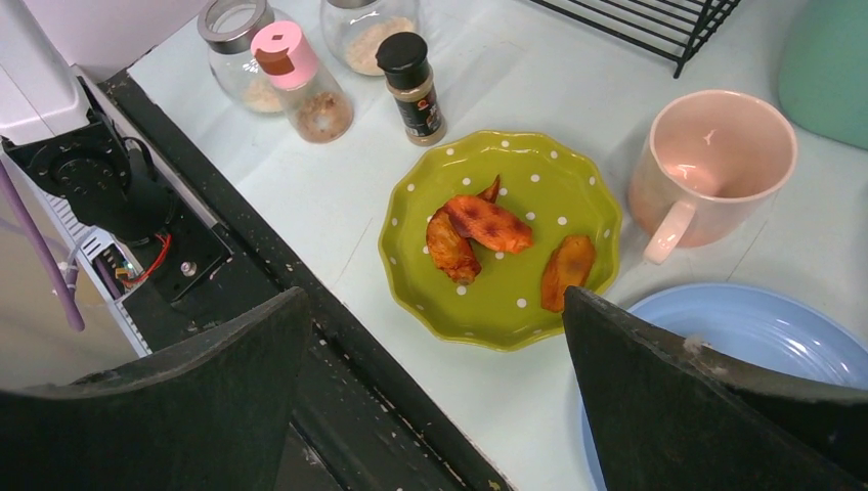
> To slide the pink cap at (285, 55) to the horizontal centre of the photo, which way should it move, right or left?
Right.
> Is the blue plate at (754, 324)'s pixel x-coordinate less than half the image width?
No.
